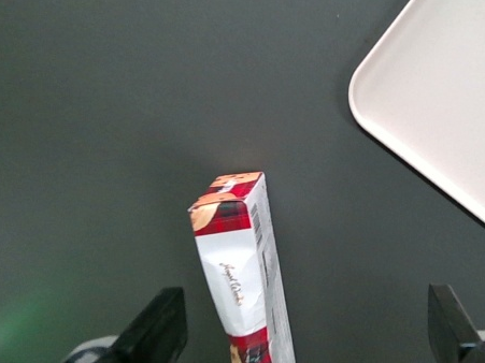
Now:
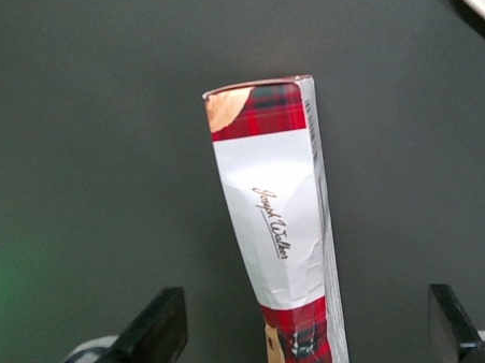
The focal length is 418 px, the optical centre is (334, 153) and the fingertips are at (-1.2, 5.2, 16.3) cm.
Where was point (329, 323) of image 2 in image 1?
[273, 341]
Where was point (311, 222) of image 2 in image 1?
[256, 282]
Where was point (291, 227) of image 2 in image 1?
[244, 286]
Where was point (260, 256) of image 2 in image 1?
[225, 304]
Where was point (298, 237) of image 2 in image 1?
[248, 292]
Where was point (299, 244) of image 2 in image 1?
[249, 296]
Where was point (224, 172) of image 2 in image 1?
[202, 253]
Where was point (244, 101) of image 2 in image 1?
[214, 212]
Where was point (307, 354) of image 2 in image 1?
out of view
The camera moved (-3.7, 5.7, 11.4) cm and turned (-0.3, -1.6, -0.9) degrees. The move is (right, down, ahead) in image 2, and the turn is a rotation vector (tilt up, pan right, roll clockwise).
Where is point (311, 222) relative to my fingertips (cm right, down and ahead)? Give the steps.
Match in image 1: (256, 282)
Lens distortion: small
With the camera's turn undone = (256, 282) rotated by (0.3, 1.6, 0.9) degrees = (266, 278)
Parallax in y = 278 - 222 = 56 px
Pixels from centre = 278 - 153 = 125 px
Depth = (focal length * move down - pixels from centre * move ahead) / parallax = (418 * 5.7 - 125 * 11.4) / 56 = (2382.6 - 1425) / 56 = 957.6 / 56 = 17.1 cm
Right of the camera = (x - centre x) * depth / focal length = (311 - 334) * 17.1 / 418 = -0.9 cm
Down from the camera = (y - centre y) * depth / focal length = (222 - 153) * 17.1 / 418 = 2.8 cm
From the fingertips = (right, down, depth) - fingertips = (-0.9, 2.8, 17.1) - (-1.2, 5.2, 16.3) = (0.3, -2.4, 0.8) cm
Between the fingers? no
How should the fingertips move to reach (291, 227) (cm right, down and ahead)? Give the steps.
Match in image 1: (244, 286)
Lens distortion: small
With the camera's turn undone = (244, 286) rotated by (0.3, 1.6, 0.9) degrees = (254, 282)
Parallax in y = 282 - 227 = 55 px
Pixels from centre = 282 - 153 = 129 px
Depth = (focal length * move down - pixels from centre * move ahead) / parallax = (418 * 5.7 - 129 * 11.4) / 55 = (2382.6 - 1470.6) / 55 = 912 / 55 = 16.6 cm
Right of the camera = (x - centre x) * depth / focal length = (291 - 334) * 16.6 / 418 = -1.7 cm
Down from the camera = (y - centre y) * depth / focal length = (227 - 153) * 16.6 / 418 = 2.9 cm
From the fingertips = (right, down, depth) - fingertips = (-1.7, 2.9, 16.6) - (-1.2, 5.2, 16.3) = (-0.5, -2.3, 0.3) cm
Between the fingers? no
